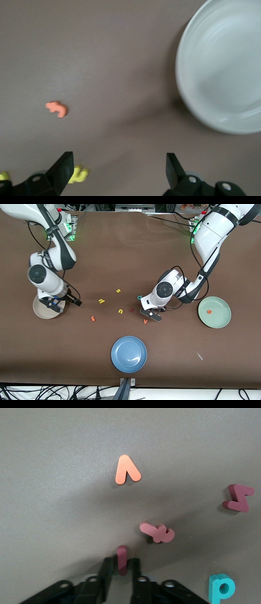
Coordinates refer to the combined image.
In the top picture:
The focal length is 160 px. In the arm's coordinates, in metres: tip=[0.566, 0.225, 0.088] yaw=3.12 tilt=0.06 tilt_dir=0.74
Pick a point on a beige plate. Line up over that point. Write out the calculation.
Beige plate: at (228, 69)
Where the gripper would land: (126, 126)
Gap right in the picture ≈ 0.151 m
Gap up in the picture ≈ 0.090 m
Picture right, in the arm's axes = (cos(yaw), sin(yaw)) = (cos(3.12), sin(3.12)) = (-1.000, 0.022)
Picture up, in the arm's axes = (-sin(yaw), cos(yaw)) = (-0.022, -1.000)
Move = gap right * picture right + gap up * picture up = 0.151 * (-1.000, 0.022) + 0.090 * (-0.022, -1.000) = (-0.153, -0.087) m
Target = tip + move = (0.566, 0.225) + (-0.153, -0.087) = (0.413, 0.138) m
Length of the move = sqrt((-0.153)^2 + (-0.087)^2) = 0.176 m
Lined up before moving (within 0.02 m)? 0.176 >= 0.02, so no
